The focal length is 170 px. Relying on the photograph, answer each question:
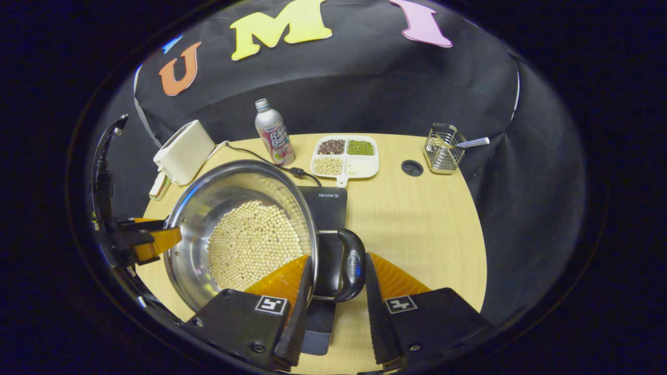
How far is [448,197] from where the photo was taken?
295 mm

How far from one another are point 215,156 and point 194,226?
0.429 meters

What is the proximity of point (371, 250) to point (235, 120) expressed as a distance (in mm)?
687

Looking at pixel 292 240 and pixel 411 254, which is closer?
pixel 292 240

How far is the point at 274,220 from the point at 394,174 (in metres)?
0.266

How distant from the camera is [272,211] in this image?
0.714 ft

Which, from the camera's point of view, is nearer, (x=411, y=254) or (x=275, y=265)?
(x=275, y=265)

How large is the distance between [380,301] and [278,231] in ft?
0.541

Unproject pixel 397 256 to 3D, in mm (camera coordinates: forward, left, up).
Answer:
(243, -103, -119)

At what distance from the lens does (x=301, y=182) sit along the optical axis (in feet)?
1.211

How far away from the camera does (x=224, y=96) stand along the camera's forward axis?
1.384ft

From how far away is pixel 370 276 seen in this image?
10.5 centimetres

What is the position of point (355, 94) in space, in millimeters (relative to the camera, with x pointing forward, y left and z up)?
(434, -64, 343)

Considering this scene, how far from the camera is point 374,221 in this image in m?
0.287

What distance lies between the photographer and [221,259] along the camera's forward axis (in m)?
0.188

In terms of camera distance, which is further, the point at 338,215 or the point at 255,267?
the point at 338,215

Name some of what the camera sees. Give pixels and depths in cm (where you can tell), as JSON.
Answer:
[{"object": "round wooden table", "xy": [427, 229], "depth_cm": 26.4}, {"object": "pot", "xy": [239, 229], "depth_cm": 21.0}, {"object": "cooktop", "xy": [325, 208], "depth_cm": 26.6}, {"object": "wire holder", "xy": [442, 154]}, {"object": "bottle", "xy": [273, 133], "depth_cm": 32.2}]

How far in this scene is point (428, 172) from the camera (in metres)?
0.341
